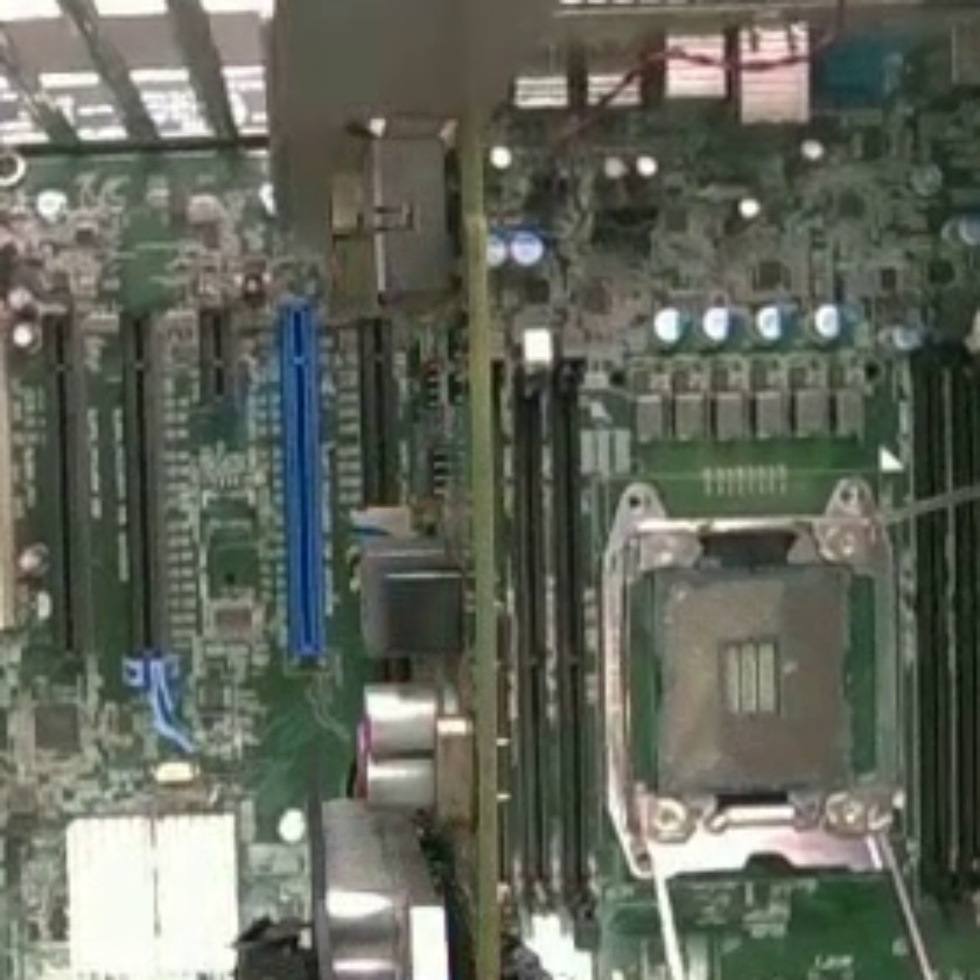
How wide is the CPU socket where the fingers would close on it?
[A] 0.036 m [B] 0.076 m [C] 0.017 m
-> [B]
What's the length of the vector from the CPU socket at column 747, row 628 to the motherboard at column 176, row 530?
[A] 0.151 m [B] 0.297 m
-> [A]
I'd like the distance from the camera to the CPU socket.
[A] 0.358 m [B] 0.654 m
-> [A]
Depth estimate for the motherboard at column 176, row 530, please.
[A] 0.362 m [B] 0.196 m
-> [A]
